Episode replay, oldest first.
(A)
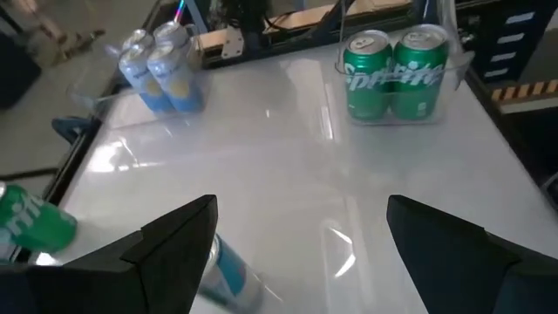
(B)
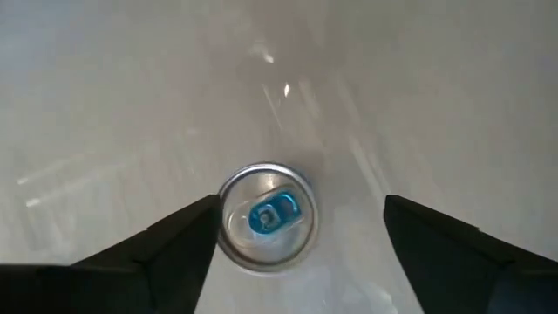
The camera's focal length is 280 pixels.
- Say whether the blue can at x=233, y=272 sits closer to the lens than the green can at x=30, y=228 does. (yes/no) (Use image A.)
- Yes.
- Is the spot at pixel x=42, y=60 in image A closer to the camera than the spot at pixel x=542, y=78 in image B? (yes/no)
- No.
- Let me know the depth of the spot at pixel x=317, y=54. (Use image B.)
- ~10.3 inches.
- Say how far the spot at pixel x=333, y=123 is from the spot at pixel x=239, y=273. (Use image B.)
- ~6.6 inches.
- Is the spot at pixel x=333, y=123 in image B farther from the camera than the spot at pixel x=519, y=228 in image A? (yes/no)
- No.
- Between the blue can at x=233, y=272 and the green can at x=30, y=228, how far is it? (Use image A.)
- ~12.8 inches.
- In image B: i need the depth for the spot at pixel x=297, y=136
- ~10.4 inches.
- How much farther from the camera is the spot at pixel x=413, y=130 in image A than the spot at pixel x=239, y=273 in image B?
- 6.1 inches.
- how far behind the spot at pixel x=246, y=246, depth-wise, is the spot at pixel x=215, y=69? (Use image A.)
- ~11.1 inches.
